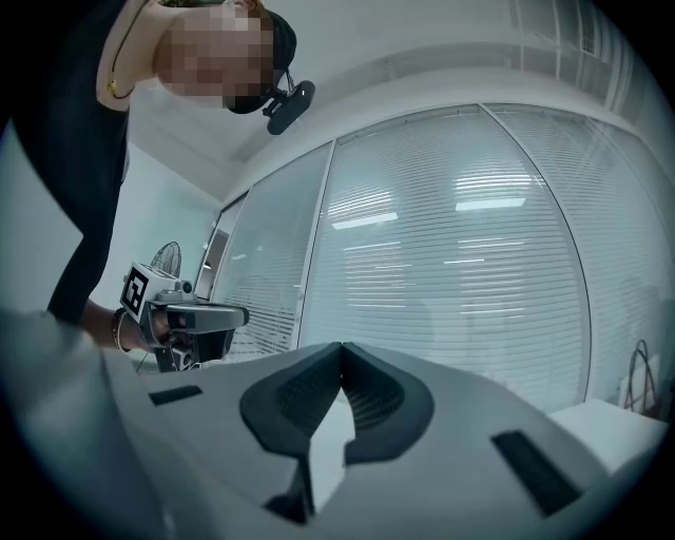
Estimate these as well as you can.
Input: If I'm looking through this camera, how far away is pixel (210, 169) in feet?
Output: About 6.5 ft.
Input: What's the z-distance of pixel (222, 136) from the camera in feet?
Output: About 5.6 ft.
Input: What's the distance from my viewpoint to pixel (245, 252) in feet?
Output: About 3.5 ft.
